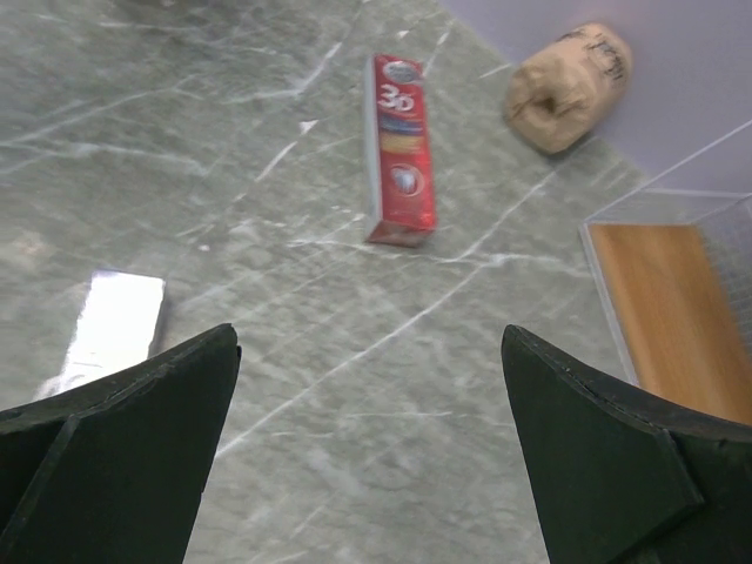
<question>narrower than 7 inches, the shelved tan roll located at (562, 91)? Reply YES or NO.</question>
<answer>YES</answer>
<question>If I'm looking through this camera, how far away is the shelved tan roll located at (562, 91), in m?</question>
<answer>Roughly 0.479 meters from the viewpoint.</answer>
